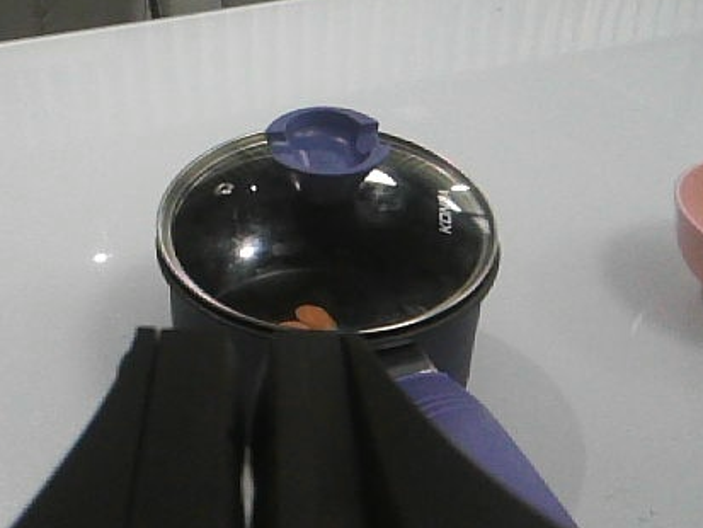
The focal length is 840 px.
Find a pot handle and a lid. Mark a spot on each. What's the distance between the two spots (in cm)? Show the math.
Pot handle: pixel (458, 414), depth: about 32.5 cm
Lid: pixel (322, 213), depth: about 40.2 cm
Gap across the image: about 8.9 cm
Depth gap = 40.2 - 32.5 = 7.7 cm
Distance = sqrt(gap across the image^2 + depth gap^2) = sqrt(8.9^2 + 7.7^2) = 11.8 cm
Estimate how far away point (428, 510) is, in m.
0.074
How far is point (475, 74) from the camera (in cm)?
81.5
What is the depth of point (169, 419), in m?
0.092
